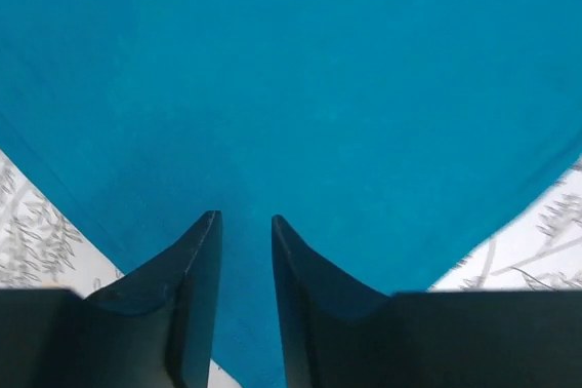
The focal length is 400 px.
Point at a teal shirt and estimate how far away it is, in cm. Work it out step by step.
Position in the image: (265, 56)
Edge pixels: (22, 169), (565, 169)
Apparent span = 565 - 22 = 543 px
Actual span ≈ 24.2 cm
Distance = focal length * actual span / apparent span = 400 * 24.2 / 543 = 17.8 cm
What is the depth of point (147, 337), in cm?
4.9
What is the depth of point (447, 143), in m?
0.18
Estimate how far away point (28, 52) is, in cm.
15.7
